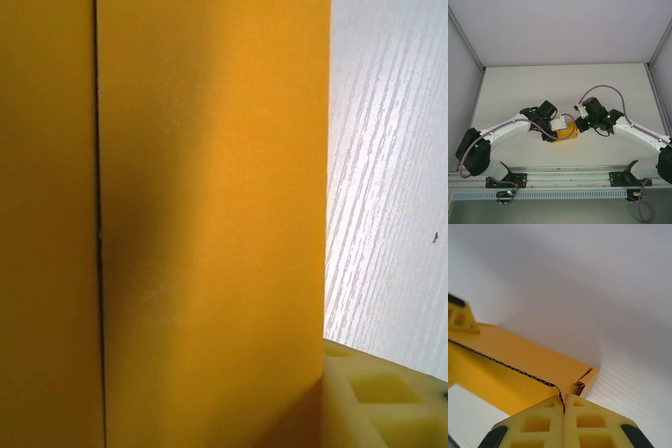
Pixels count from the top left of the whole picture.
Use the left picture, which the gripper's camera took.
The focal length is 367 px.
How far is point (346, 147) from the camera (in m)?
0.165
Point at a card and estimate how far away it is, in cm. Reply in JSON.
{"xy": [206, 206], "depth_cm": 6.7}
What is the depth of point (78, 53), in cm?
6.2
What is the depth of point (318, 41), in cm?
6.9
